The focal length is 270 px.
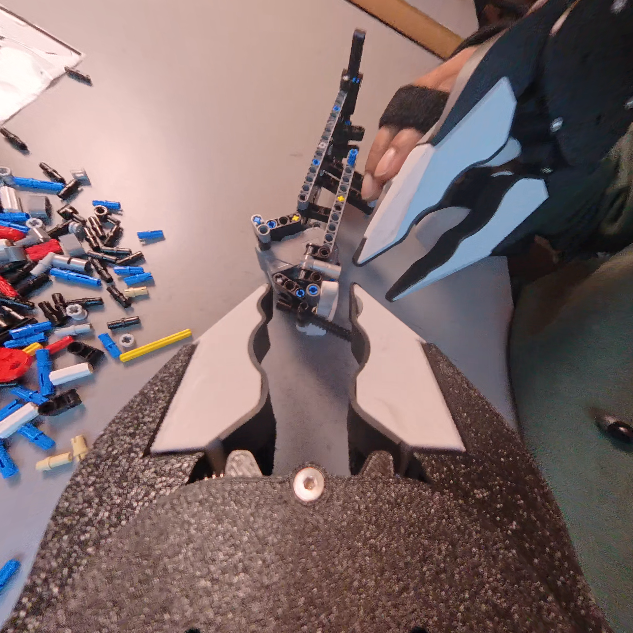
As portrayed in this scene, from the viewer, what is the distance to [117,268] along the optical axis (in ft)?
0.55

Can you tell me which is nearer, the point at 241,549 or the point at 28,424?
the point at 241,549

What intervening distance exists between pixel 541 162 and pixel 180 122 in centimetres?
26.8

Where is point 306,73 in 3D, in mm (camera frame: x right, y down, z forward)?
(-12, -289, 316)

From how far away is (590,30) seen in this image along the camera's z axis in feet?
0.37

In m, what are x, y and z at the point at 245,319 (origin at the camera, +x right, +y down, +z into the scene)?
(-0.029, 0.001, 0.106)

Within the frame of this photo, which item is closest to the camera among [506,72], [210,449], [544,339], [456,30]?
[210,449]

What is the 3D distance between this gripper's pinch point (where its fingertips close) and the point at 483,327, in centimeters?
20.1

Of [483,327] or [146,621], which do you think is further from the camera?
[483,327]

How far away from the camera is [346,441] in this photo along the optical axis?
0.597 feet

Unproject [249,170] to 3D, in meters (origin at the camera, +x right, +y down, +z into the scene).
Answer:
(-0.060, -0.130, 0.237)

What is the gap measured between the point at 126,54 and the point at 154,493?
353 millimetres

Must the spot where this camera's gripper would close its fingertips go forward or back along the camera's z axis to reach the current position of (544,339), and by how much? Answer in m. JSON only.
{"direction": "forward", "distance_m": 0.086}

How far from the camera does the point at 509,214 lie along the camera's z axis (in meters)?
0.15

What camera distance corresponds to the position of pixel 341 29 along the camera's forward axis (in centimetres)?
37.8

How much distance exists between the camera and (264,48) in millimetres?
305

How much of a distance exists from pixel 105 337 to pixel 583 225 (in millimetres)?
442

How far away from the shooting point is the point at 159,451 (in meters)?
0.06

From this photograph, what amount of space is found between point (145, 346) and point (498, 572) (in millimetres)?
178

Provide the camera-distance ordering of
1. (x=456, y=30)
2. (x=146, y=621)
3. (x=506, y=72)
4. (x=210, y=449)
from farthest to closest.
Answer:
1. (x=456, y=30)
2. (x=506, y=72)
3. (x=210, y=449)
4. (x=146, y=621)

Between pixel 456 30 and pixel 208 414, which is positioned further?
pixel 456 30

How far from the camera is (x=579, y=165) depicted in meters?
0.14

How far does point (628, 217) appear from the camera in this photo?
0.866ft

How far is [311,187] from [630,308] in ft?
0.83

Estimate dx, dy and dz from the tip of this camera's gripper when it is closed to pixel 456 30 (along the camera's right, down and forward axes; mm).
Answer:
(227, -450, 279)

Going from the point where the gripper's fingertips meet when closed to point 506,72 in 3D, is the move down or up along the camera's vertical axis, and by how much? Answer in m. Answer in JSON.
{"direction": "up", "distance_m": 0.093}

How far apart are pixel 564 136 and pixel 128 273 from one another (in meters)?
0.25
